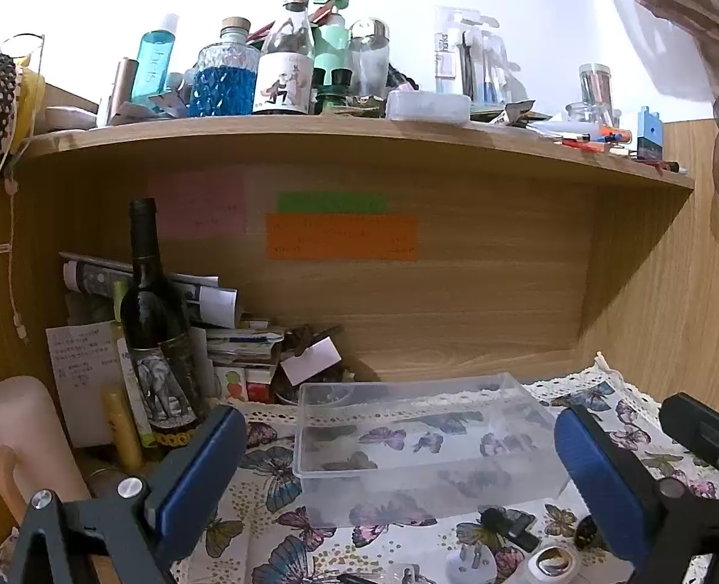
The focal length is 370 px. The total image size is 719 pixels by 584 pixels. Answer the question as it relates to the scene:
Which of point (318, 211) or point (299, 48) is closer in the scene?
point (299, 48)

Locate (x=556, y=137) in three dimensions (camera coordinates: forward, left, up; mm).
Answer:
(295, -182, 149)

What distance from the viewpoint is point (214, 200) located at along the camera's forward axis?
461 millimetres

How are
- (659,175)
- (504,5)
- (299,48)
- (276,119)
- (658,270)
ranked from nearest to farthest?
(276,119)
(299,48)
(659,175)
(658,270)
(504,5)

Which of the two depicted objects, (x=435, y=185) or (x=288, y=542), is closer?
(x=288, y=542)

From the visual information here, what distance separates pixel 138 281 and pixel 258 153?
0.180 meters

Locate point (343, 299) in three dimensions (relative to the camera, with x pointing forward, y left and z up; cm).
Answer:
(51.7, 2.2, -1.0)

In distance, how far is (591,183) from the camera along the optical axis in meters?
0.465

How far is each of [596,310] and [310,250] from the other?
470mm

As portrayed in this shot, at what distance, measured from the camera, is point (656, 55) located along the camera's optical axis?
1.172ft

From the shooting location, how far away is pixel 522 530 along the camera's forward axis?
0.804ft

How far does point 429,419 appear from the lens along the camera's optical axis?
0.460m

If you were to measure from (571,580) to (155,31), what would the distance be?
674 mm

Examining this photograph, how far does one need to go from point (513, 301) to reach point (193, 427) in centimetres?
48.3

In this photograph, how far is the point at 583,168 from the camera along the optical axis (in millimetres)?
324

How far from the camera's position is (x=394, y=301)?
527 millimetres

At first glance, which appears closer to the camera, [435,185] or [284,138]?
[284,138]

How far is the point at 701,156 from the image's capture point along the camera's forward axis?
0.957 feet

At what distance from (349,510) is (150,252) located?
0.289 m

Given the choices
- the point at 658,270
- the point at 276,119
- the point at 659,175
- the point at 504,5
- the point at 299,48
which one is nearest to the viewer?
the point at 276,119

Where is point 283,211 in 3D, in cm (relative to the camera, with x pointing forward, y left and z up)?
(47.8, 10.2, 10.6)

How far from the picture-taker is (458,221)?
1.678 ft

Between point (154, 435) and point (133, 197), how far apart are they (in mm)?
316
